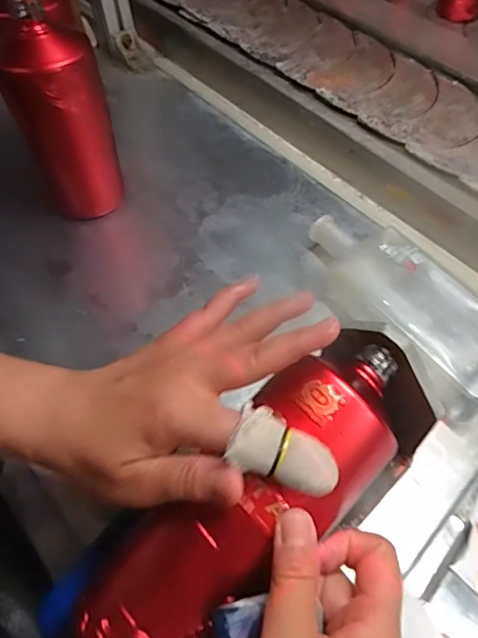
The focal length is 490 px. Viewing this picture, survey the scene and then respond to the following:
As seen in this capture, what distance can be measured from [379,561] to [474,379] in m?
0.189

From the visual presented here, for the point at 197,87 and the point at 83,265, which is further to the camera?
the point at 197,87

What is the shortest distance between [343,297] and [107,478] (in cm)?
26.9

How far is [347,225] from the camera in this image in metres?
0.545

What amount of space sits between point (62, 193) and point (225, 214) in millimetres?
176

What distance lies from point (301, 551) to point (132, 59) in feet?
2.553

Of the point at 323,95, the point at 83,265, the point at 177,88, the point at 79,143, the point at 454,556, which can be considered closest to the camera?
the point at 454,556

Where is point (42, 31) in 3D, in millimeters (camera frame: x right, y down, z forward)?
(-166, -247, 405)

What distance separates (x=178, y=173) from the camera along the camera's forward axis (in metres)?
0.611

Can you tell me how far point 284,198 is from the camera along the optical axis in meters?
0.584

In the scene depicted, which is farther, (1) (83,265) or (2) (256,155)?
(2) (256,155)

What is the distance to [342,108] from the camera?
63.2cm

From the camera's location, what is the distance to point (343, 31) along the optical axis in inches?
30.08

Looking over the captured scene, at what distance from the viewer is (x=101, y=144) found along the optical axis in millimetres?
501

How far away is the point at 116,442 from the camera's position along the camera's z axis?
275 mm

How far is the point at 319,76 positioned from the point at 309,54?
0.074m

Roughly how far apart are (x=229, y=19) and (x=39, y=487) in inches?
31.02

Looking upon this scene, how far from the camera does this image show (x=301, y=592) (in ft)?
0.799

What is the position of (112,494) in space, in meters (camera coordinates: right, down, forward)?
(-0.064, 0.088, 0.280)

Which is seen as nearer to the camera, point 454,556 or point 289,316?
point 289,316

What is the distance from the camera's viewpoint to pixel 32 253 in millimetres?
540

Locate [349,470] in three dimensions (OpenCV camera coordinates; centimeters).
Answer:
(6.6, 8.5, 29.7)

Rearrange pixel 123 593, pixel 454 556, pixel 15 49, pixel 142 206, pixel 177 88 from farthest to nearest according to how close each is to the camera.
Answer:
pixel 177 88 > pixel 142 206 > pixel 15 49 > pixel 454 556 > pixel 123 593
